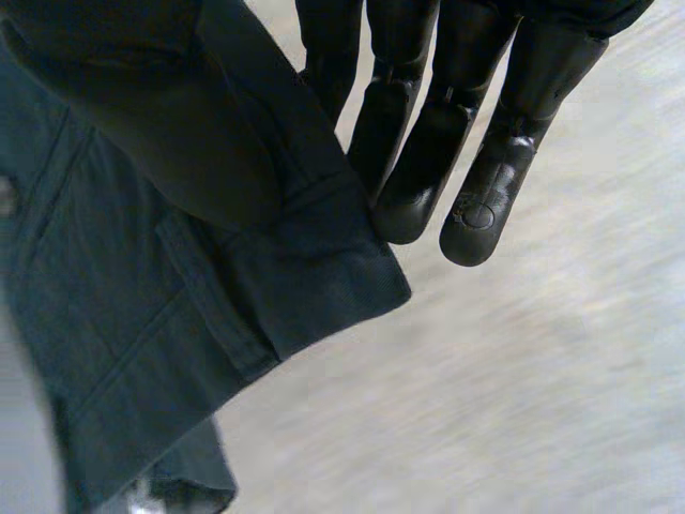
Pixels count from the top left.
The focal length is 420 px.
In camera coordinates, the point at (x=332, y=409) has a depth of twenty-one inches.
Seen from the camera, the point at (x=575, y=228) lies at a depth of twenty-two inches.
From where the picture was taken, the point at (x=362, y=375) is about twenty-one inches away.
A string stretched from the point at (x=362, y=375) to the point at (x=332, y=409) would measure two inches.
